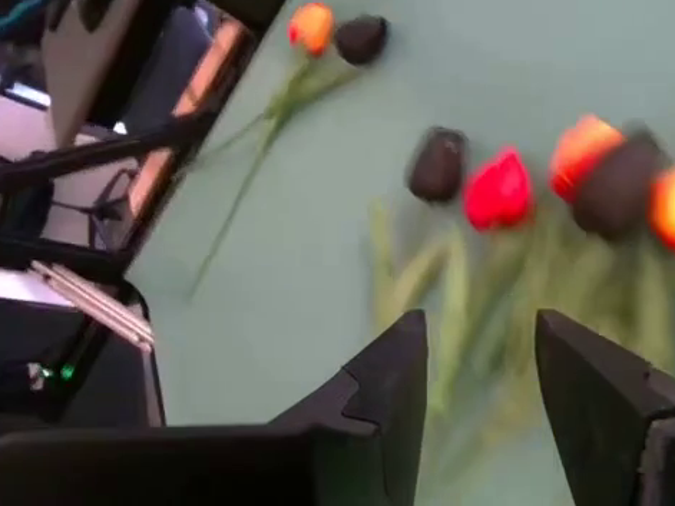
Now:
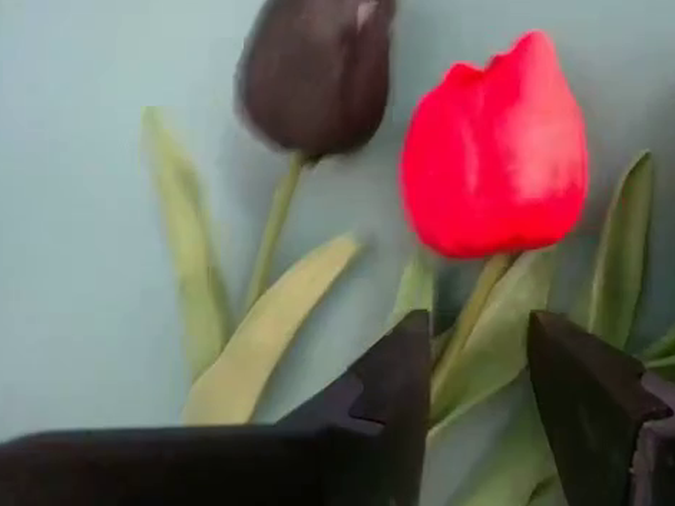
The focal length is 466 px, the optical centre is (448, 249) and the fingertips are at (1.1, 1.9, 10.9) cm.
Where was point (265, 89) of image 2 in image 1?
[418, 177]
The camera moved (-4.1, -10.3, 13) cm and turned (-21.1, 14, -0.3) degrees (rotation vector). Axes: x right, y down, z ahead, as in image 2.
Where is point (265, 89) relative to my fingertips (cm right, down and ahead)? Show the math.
In image 1: (418, 177)
Lens distortion: small
With the camera's turn undone = (418, 177) rotated by (21.1, -14, 0.3) degrees = (286, -30)
Parallax in y = -30 − 89 = -119 px
Pixels from centre = -30 − 249 = -279 px
Depth = (focal length × move down − pixels from centre × move ahead) ÷ parallax = (466 × (-10.3) − (-279) × 13) ÷ (-119) = (-4799.8 − (-3627)) ÷ (-119) = -1172.8 ÷ (-119) = 9.9 cm
Right of the camera = (x − centre x) × depth ÷ focal length = (265 − 448) × 9.9 ÷ 466 = -3.9 cm
Down from the camera = (y − centre y) × depth ÷ focal length = (89 − 249) × 9.9 ÷ 466 = -3.4 cm
From the fingertips = (right, down, depth) − fingertips = (-3.9, -3.4, 9.9) − (1.1, 1.9, 10.9) = (-5.0, -5.3, -1.0) cm
Is that point where the fingertips would close? no
